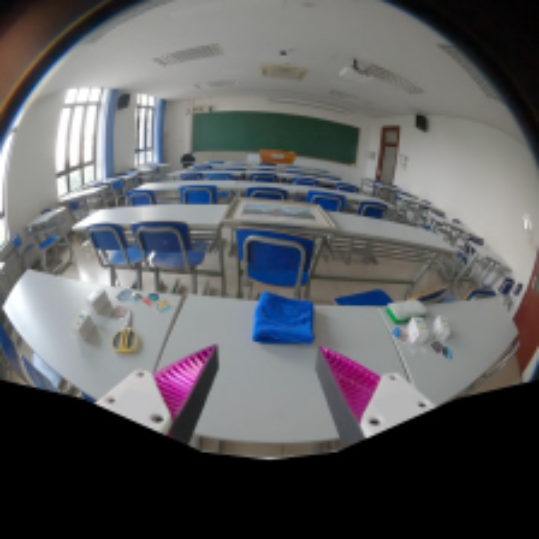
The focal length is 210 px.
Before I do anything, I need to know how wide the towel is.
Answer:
14.9 cm
